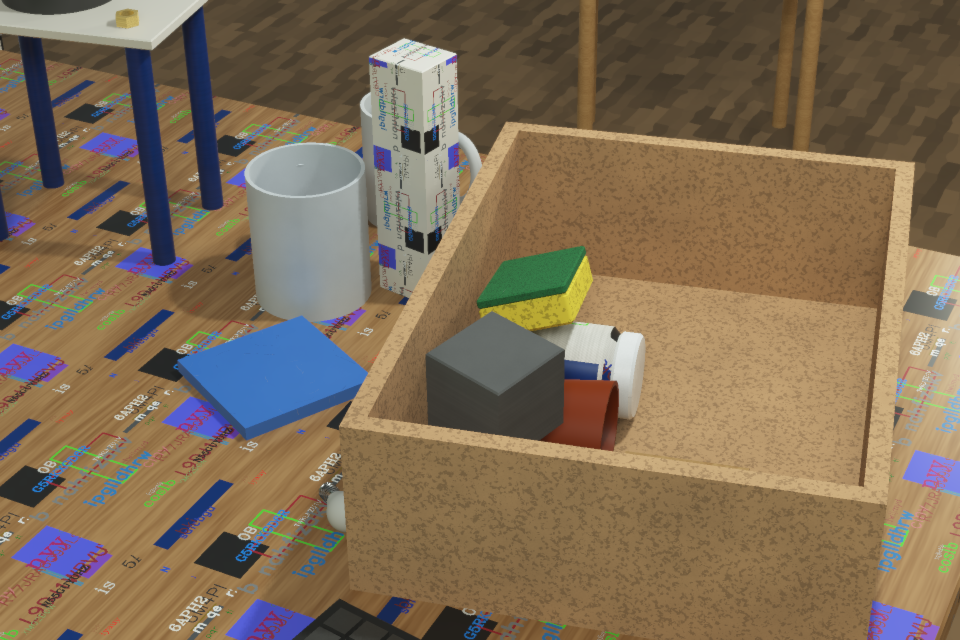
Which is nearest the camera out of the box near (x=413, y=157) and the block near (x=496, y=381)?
the block
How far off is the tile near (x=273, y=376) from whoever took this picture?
1182 mm
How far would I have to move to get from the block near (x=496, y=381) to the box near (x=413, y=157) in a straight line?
285 mm
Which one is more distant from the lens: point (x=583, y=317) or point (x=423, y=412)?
point (x=583, y=317)
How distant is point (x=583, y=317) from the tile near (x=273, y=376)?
237 mm
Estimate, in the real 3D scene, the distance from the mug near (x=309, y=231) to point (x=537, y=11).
2752 mm
